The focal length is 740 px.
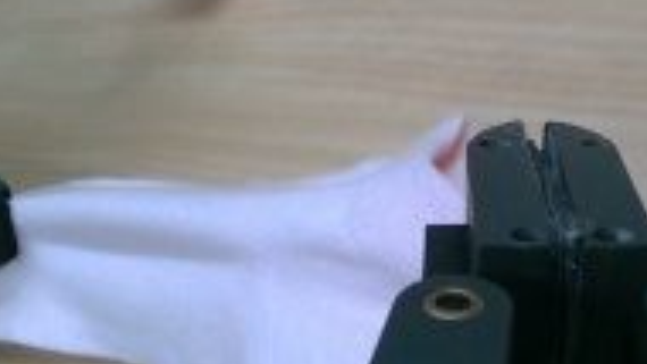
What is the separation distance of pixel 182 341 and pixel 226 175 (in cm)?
5.2

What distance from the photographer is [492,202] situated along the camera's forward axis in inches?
3.37

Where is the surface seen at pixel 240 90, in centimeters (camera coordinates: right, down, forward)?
(-2.5, -2.9, 24.2)

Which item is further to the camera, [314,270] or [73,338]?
[73,338]

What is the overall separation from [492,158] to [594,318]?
0.030 m

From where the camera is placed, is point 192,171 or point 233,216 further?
point 192,171

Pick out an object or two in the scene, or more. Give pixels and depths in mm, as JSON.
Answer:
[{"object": "sock", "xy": [195, 263], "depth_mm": 196}]

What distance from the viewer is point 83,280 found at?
21.6cm

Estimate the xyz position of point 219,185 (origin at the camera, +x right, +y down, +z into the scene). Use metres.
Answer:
(-0.028, 0.001, 0.220)

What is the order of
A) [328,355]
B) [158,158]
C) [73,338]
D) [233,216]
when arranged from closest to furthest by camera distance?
[328,355] < [233,216] < [73,338] < [158,158]

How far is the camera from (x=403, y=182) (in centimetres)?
16.4

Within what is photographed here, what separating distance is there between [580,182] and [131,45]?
0.251m

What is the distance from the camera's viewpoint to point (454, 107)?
17.9 cm

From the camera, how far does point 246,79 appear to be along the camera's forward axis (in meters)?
0.243

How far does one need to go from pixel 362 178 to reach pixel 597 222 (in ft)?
0.343

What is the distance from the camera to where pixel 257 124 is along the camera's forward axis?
0.744ft

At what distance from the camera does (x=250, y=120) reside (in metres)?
0.229

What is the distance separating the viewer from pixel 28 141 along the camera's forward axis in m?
0.311
